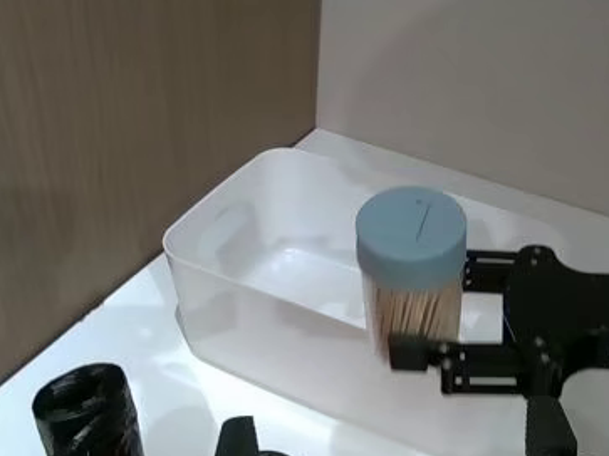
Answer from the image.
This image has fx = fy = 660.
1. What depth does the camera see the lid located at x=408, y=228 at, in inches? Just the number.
11.3
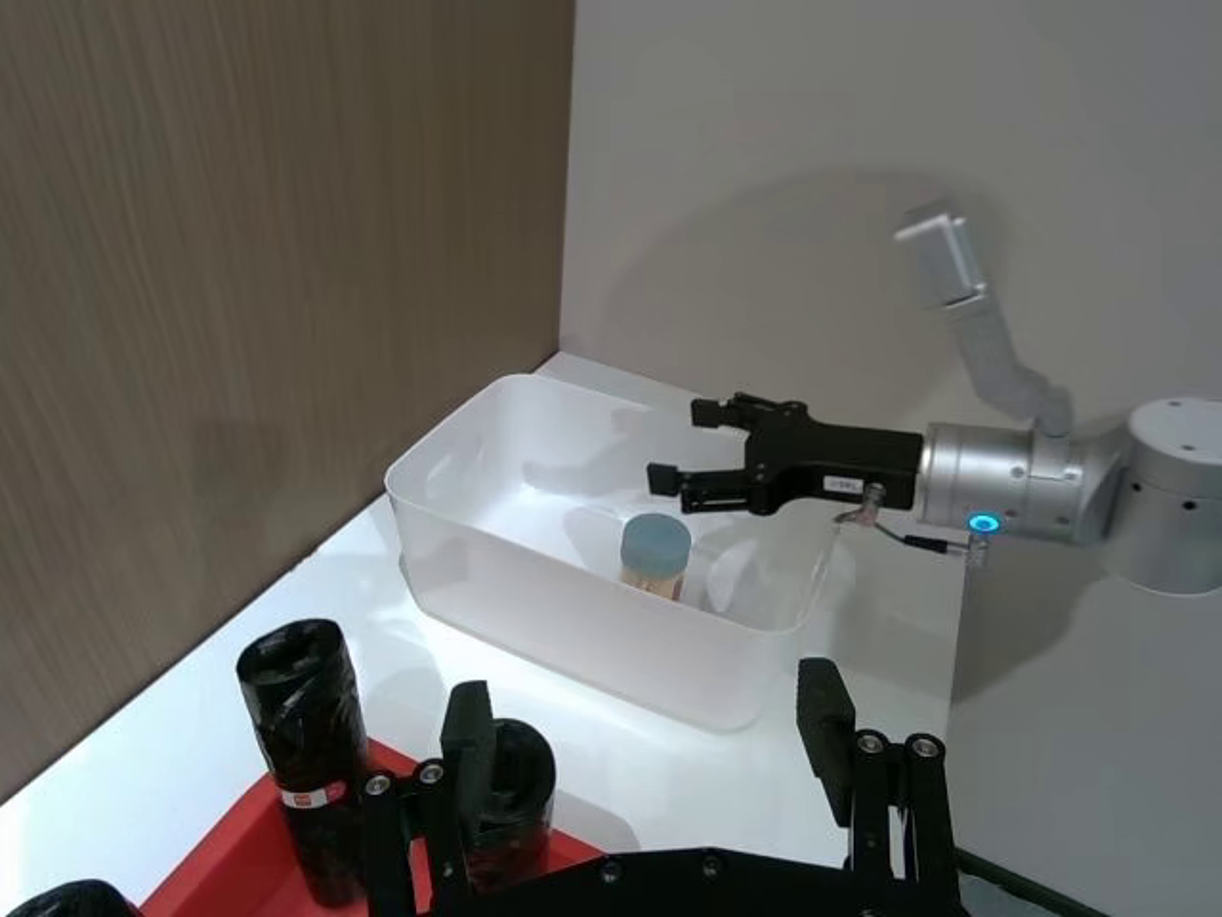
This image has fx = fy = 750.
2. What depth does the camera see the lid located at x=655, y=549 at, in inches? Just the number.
21.1
